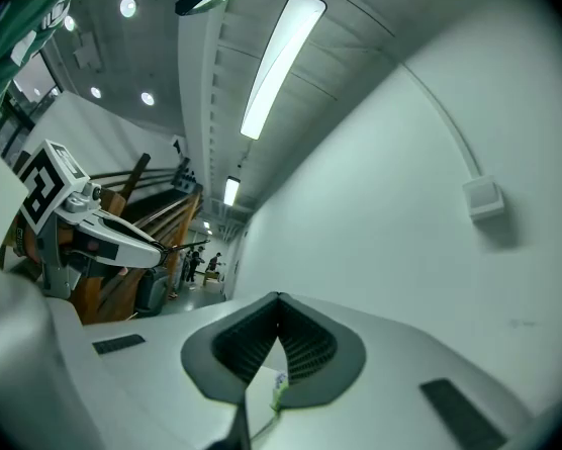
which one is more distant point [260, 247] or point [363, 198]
Looks like point [260, 247].
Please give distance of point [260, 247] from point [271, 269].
Roughly 0.63 metres.
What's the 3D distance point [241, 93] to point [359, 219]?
I'd say 1.45 metres.
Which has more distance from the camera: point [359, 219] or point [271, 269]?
Point [271, 269] lies farther out.
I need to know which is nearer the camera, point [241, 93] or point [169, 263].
That would be point [241, 93].
